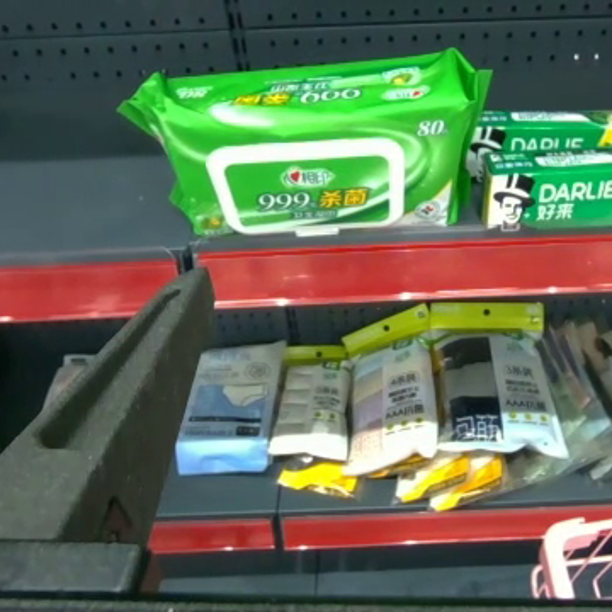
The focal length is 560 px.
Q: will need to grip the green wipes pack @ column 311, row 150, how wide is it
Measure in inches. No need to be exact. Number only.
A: 4
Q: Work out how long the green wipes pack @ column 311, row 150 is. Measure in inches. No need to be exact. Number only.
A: 7
